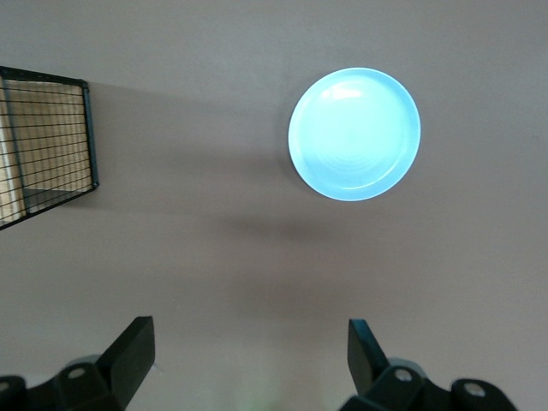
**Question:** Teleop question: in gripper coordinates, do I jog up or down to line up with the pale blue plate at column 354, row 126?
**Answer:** up

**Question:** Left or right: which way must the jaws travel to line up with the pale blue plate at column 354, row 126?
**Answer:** right

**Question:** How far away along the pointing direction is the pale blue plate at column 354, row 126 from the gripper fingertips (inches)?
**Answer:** 13.1 inches

